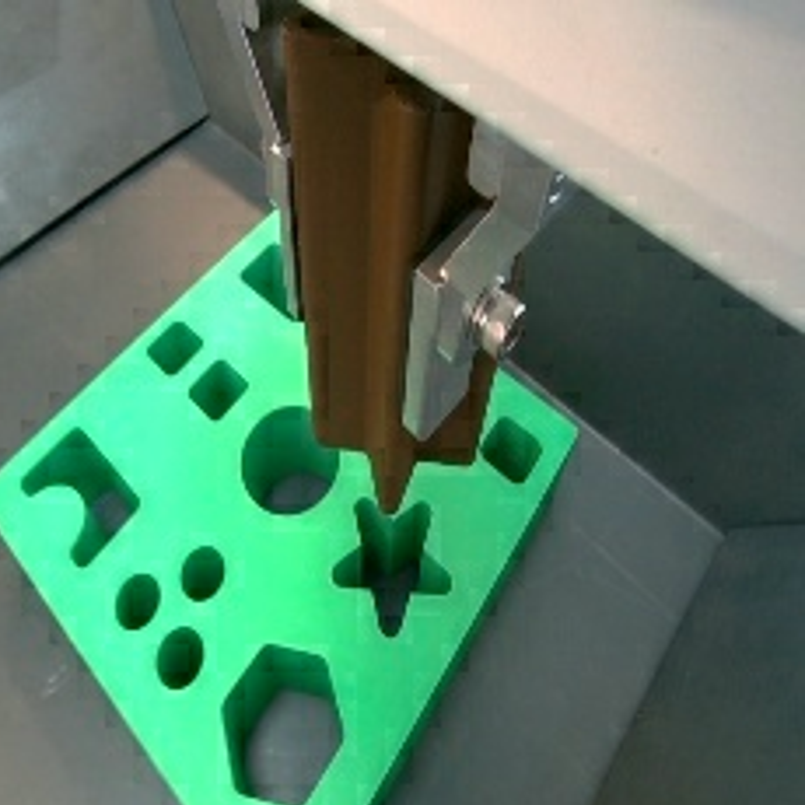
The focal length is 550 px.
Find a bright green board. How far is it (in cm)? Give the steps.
Position in the image: (141, 516)
Edges: (116, 366), (437, 688)
Apparent span = √((437 − 116)² + (688 − 366)²) = 455 px
True span ≈ 22.4 cm
Depth = focal length × true span / apparent span = 550 × 22.4 / 455 = 27.1 cm
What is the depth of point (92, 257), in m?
0.439
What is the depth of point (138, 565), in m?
0.265
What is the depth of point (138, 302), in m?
0.414
